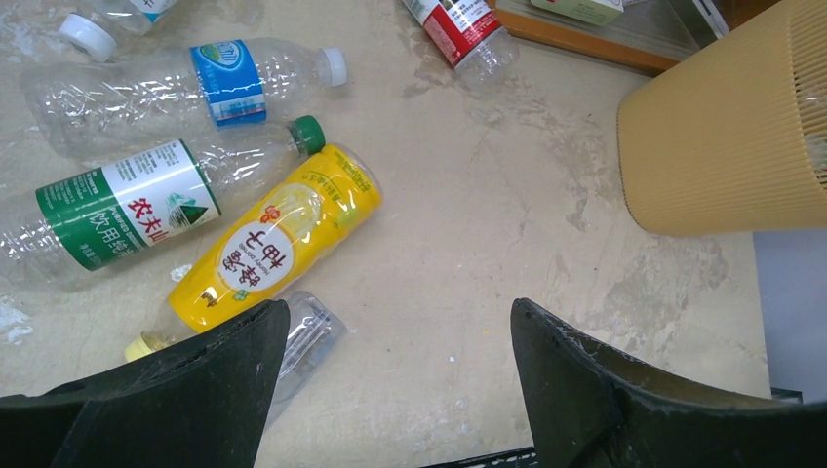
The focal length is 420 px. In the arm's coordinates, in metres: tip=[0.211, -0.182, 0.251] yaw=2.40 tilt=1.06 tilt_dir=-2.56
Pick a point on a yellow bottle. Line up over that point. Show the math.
Yellow bottle: at (314, 209)
Where the gripper would land: (306, 307)
Offset right in the image ≈ -0.002 m
Offset up in the image ≈ 0.073 m
Image right, in the arm's axes = (cos(yaw), sin(yaw)) = (cos(2.40), sin(2.40)) = (-0.737, 0.675)
Image up, in the arm's axes = (-sin(yaw), cos(yaw)) = (-0.675, -0.737)
Move = offset right · image right + offset up · image up = -0.002 · (-0.737, 0.675) + 0.073 · (-0.675, -0.737) = (-0.048, -0.055) m
Goal = tip + move = (0.211, -0.182) + (-0.048, -0.055) = (0.163, -0.237) m
Length of the move = √((-0.048)² + (-0.055)²) = 0.073 m
Lined up already (within 0.02 m)? 0.073 ≥ 0.02, so no
